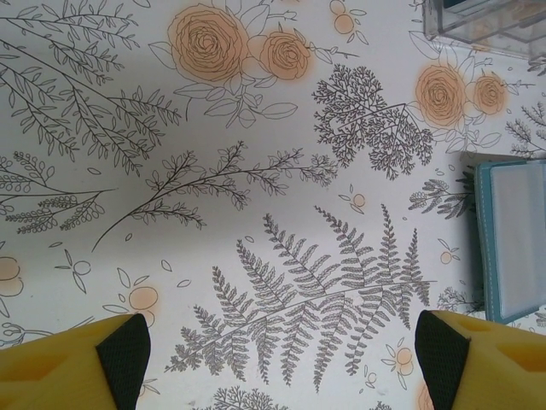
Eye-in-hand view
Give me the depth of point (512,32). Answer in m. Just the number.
0.231

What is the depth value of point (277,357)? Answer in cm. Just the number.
17.7

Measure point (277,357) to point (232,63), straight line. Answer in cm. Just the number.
15.6

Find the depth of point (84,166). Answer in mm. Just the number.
150

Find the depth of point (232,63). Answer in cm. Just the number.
17.1

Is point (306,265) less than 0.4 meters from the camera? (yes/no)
yes

